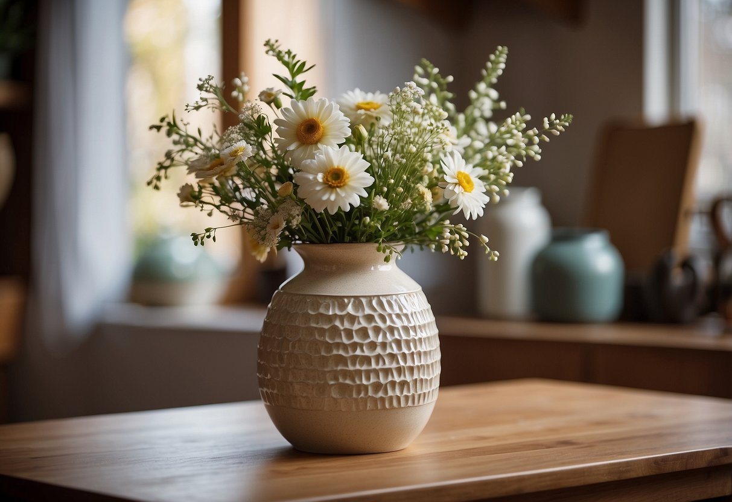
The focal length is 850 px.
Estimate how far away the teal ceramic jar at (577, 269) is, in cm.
237.1
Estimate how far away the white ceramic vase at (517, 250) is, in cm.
254.1
